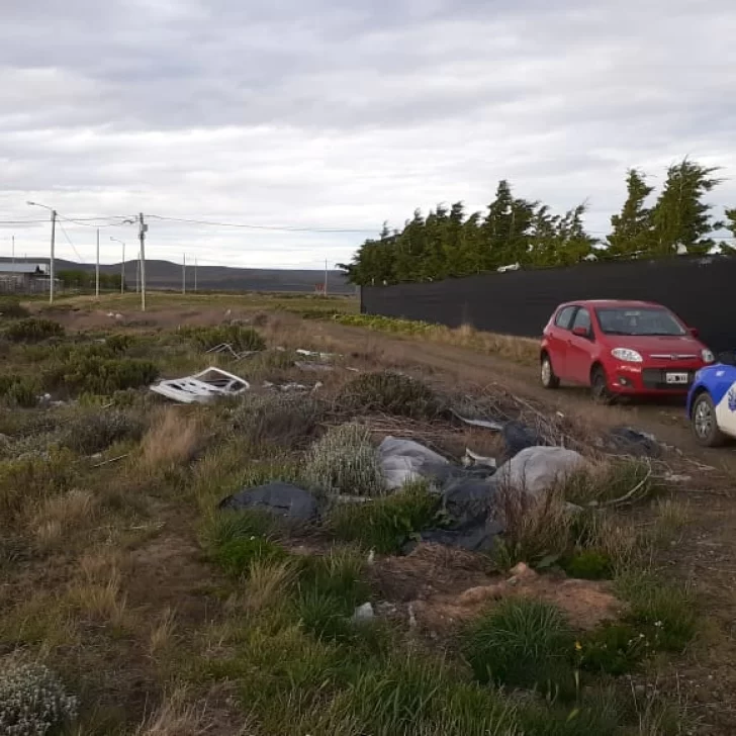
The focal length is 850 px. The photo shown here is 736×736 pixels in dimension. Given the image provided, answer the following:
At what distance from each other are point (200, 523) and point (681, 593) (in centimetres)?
311

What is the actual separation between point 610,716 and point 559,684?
1.17ft

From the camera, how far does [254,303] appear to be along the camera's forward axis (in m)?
63.7

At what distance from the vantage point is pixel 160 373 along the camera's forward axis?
48.7ft

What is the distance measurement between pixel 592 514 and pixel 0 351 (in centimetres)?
1690

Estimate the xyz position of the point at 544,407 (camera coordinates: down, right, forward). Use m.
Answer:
(0.49, 2.18, 10.55)

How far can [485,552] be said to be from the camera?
5465 millimetres

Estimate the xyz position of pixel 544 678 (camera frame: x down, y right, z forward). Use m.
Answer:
(1.37, 0.78, 3.77)

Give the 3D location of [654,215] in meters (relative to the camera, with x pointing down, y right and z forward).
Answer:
(-3.94, 7.42, 22.11)

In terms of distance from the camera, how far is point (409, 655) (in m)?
3.77

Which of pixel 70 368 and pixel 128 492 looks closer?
pixel 128 492

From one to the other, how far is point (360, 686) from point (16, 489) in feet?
12.7

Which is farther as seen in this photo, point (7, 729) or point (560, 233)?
point (560, 233)

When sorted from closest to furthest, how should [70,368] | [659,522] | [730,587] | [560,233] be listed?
[730,587]
[659,522]
[70,368]
[560,233]

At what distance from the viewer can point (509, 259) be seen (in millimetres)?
34656

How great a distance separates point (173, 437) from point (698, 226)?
16762 mm

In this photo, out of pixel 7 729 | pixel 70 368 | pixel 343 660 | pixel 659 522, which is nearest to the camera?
pixel 7 729

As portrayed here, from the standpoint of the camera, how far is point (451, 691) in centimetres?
337

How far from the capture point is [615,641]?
4.12 metres

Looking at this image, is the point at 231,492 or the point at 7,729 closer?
the point at 7,729

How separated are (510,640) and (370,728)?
1.11m

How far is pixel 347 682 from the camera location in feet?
11.3

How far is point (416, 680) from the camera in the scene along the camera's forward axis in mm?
3438
